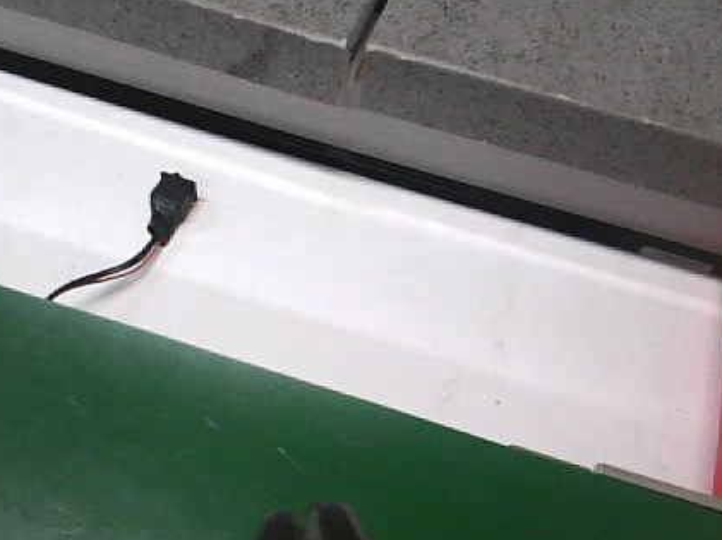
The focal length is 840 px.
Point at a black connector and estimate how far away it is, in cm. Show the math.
Location: (174, 198)
Edges: (153, 237), (183, 177)
Apparent size = sqrt((183 - 153)^2 + (237 - 177)^2) = 67 px
Physical size: about 3.8 cm
Depth = focal length * physical size / apparent size = 840 * 3.8 / 67 = 47.6 cm
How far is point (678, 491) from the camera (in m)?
0.316
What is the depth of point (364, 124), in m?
0.454
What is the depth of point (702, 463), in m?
0.397
